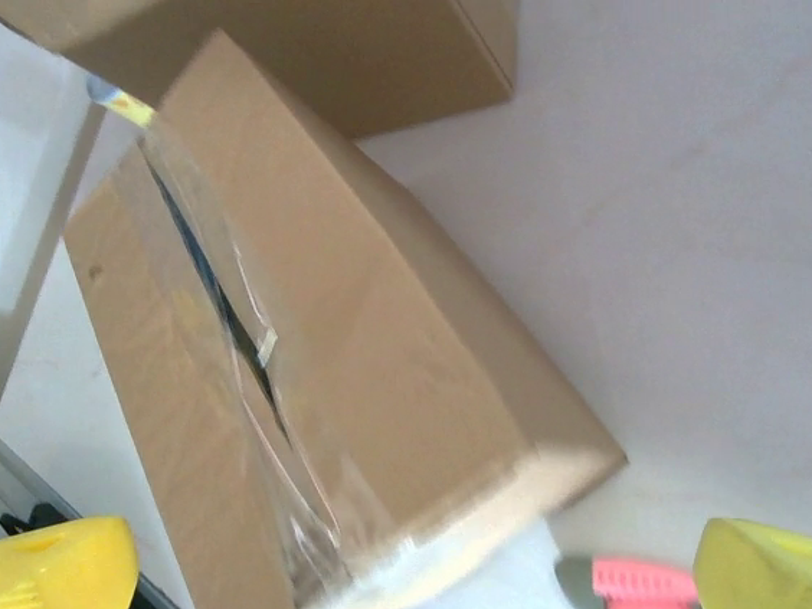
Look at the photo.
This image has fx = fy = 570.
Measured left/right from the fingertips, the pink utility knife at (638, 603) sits 0.107 metres right.
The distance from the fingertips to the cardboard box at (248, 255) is 0.154 metres.
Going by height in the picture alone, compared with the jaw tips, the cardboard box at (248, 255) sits higher.
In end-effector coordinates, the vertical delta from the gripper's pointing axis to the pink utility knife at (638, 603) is 0.157 metres down.
